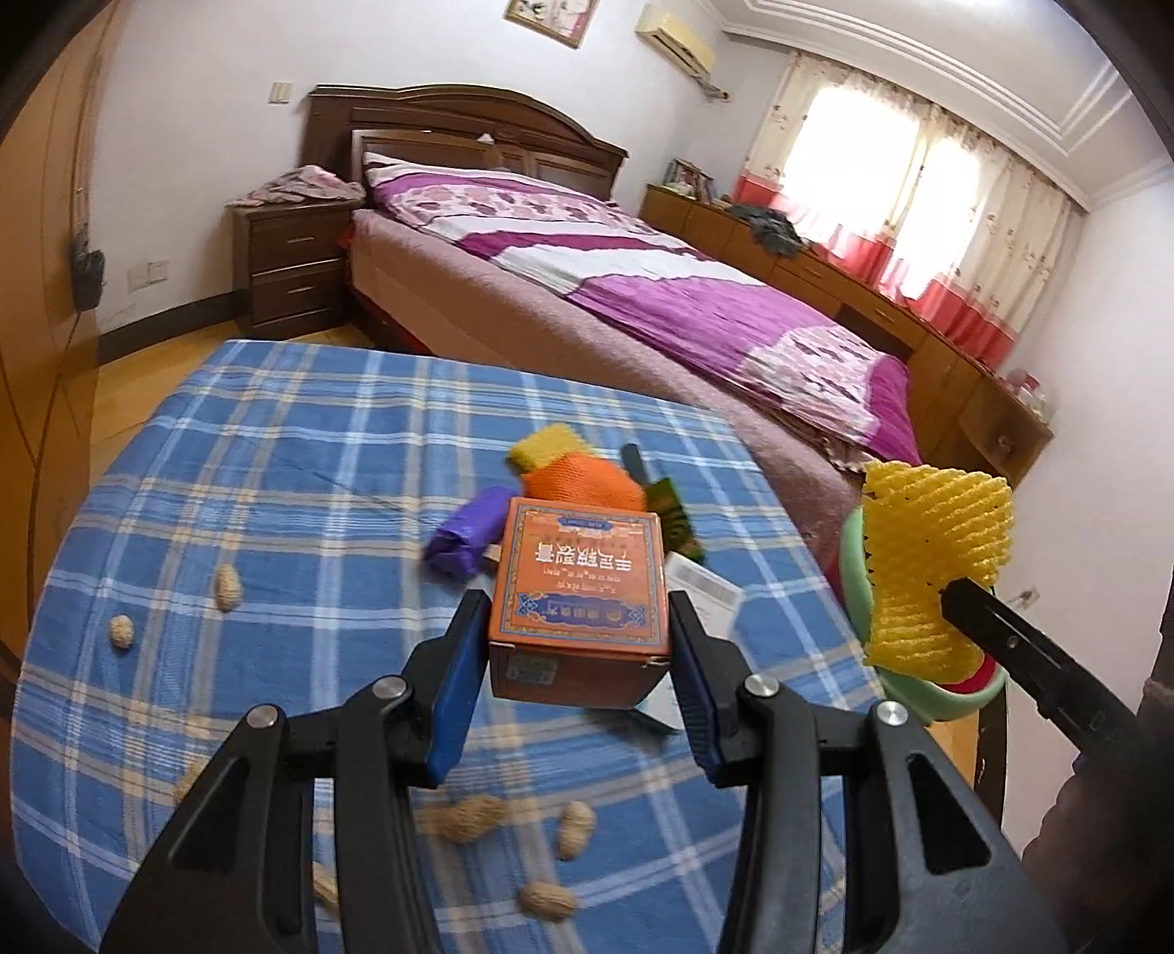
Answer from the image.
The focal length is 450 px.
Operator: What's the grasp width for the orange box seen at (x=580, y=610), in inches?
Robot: Around 1.7 inches.
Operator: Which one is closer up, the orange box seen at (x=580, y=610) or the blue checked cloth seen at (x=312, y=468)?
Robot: The orange box.
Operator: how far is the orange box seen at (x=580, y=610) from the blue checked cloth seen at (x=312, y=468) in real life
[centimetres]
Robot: Around 24.9 centimetres.
